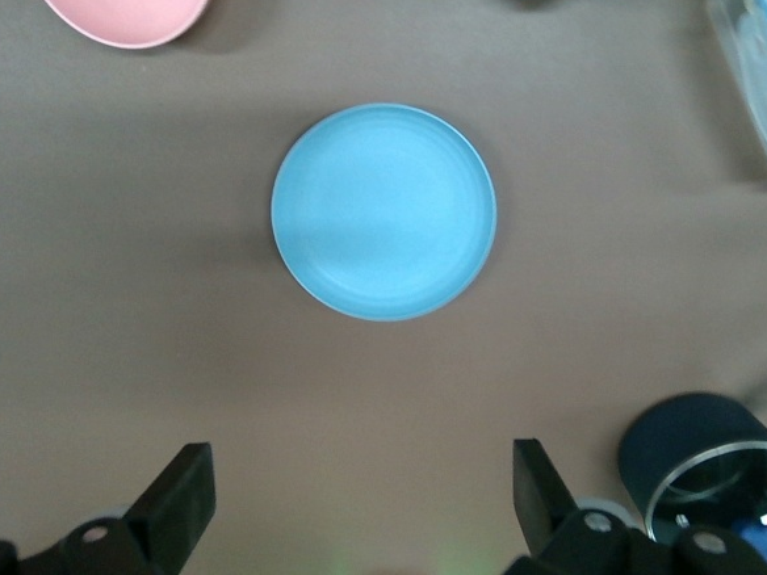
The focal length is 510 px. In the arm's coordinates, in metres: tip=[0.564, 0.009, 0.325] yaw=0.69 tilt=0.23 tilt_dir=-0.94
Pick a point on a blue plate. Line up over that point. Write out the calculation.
Blue plate: pixel (385, 213)
Spot straight below the gripper: (387, 205)
Gap right in the image ~ -0.002 m
Gap up in the image ~ -0.009 m
Image right, in the arm's axes = (cos(yaw), sin(yaw)) = (cos(0.69), sin(0.69)) = (0.771, 0.637)
Image up, in the arm's axes = (-sin(yaw), cos(yaw)) = (-0.637, 0.771)
Move = gap right * image right + gap up * image up = -0.002 * (0.771, 0.637) + (-0.009) * (-0.637, 0.771) = (0.004, -0.008) m
Target = tip + move = (0.564, 0.009) + (0.004, -0.008) = (0.568, 0.001) m
Distance to move = sqrt(0.004**2 + (-0.008)**2) = 0.009 m
Lined up already (within 0.02 m)? 0.009 < 0.02, so yes
